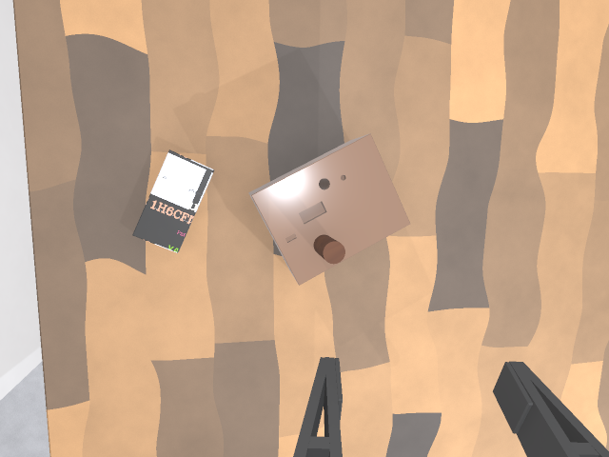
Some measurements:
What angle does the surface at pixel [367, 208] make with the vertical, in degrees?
Roughly 90 deg.
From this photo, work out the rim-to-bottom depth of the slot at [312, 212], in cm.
Roughly 0.6cm.
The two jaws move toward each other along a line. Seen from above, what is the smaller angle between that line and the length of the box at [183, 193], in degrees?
Roughly 67 deg.
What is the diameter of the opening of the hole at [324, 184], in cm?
Roughly 1.0cm.
